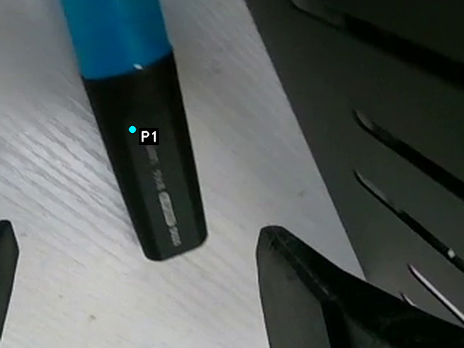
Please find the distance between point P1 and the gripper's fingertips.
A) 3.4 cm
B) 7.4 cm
A)
